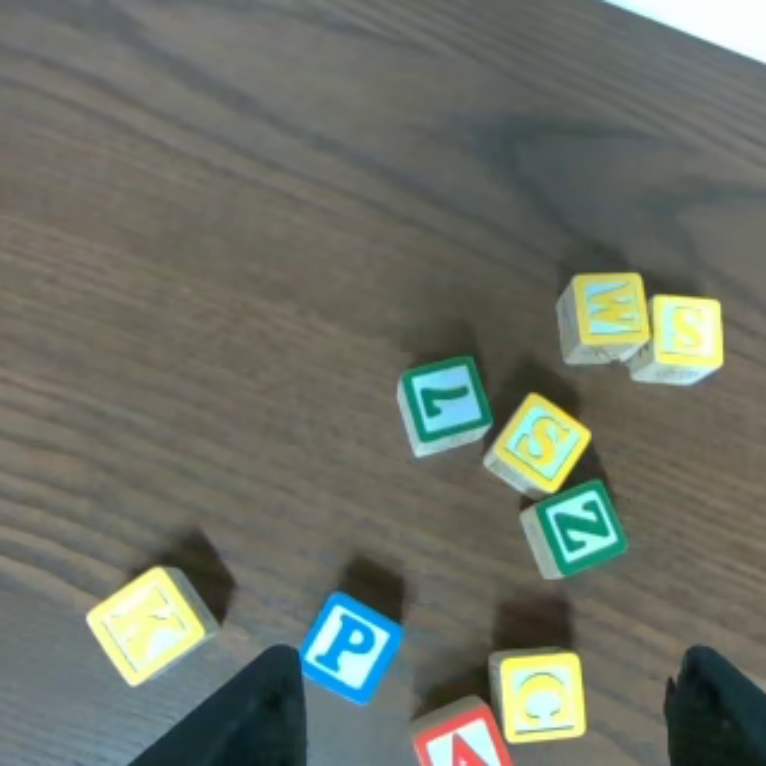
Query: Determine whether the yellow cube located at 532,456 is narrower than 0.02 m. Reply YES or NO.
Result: NO
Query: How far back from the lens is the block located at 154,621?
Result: 0.269 m
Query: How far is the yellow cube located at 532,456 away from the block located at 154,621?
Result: 0.149 m
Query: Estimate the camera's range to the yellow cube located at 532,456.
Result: 0.303 m
